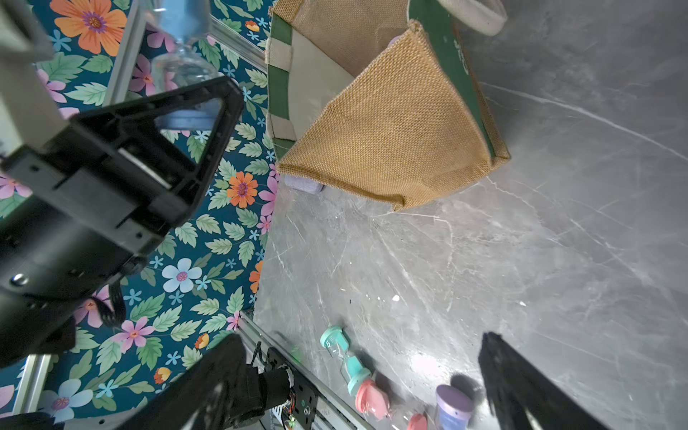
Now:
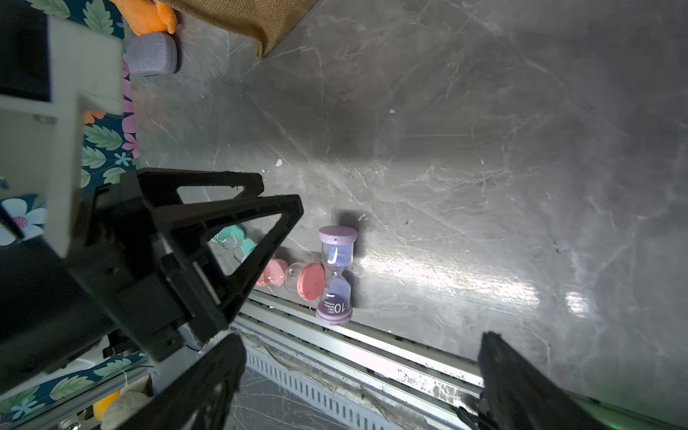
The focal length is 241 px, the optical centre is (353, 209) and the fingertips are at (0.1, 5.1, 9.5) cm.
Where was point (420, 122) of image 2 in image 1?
[554, 326]
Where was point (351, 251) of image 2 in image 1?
[466, 424]
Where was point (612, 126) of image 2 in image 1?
out of view
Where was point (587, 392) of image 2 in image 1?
out of view
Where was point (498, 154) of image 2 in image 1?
[651, 399]
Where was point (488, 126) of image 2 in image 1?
[637, 364]
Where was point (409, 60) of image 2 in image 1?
[544, 268]
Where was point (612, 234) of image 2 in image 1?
out of view
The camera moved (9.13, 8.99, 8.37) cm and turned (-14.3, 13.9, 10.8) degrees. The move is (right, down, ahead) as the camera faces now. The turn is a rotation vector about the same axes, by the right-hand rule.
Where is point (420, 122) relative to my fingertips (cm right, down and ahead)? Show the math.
Same point in image 1: (554, 326)
Lens distortion: small, but non-square pixels can throw off triangulation
Depth by eye ≈ 23.9 cm
Right of the camera ≈ 6.6 cm
Down from the camera ≈ -8.1 cm
From the fingertips = (right, down, depth) − fingertips = (6.6, -8.1, 23.9) − (0.1, 5.1, 9.5) = (6.5, -13.2, 14.4) cm
Would closing now pinch that exact spot? no
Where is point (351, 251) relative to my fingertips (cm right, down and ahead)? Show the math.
Same point in image 1: (466, 424)
Lens distortion: small
Without the rotation = (466, 424) rotated by (14.3, -13.9, -10.8) degrees = (414, 309)
Shift in x = 414 − 351 = 63 px
Pixels from centre = 414 − 353 = 61 px
Depth = (focal length × move right − pixels from centre × move ahead) / shift = (241 × 9.13 − 61 × 8.37) / 63 = (2200.33 − 510.57) / 63 = 1689.76 / 63 = 26.8 cm
Right of the camera ≈ -0.2 cm
Down from the camera ≈ 4.3 cm
From the fingertips = (right, down, depth) − fingertips = (-0.2, 4.3, 26.8) − (0.1, 5.1, 9.5) = (-0.3, -0.8, 17.3) cm
Would closing now pinch that exact spot? no
